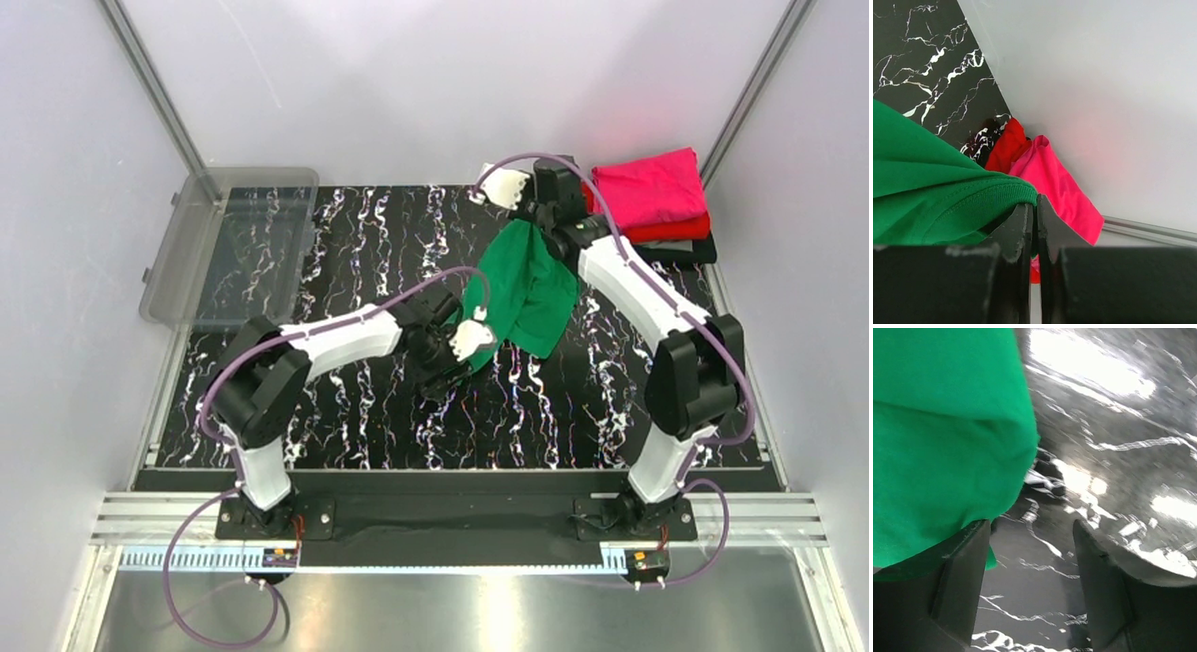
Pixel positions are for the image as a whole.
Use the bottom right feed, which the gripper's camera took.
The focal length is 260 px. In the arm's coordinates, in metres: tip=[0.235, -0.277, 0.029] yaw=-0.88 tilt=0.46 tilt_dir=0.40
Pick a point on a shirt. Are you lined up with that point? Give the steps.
Shirt: at (904, 442)
Going straight down, the gripper lands at: (1027, 511)
Offset right in the image ≈ -0.063 m
Offset up in the image ≈ 0.046 m
Image right, in the arm's axes = (cos(yaw), sin(yaw)) = (cos(-0.88), sin(-0.88)) = (0.637, -0.771)
Image up, in the arm's axes = (-sin(yaw), cos(yaw)) = (0.771, 0.637)
Move = offset right · image right + offset up · image up = -0.063 · (0.637, -0.771) + 0.046 · (0.771, 0.637) = (-0.005, 0.078) m
New position = tip + move = (0.235, -0.277) + (-0.005, 0.078) = (0.230, -0.199) m
Length of the move = √((-0.005)² + 0.078²) = 0.078 m
Lined up (within 0.02 m)? 0.078 ≥ 0.02, so no
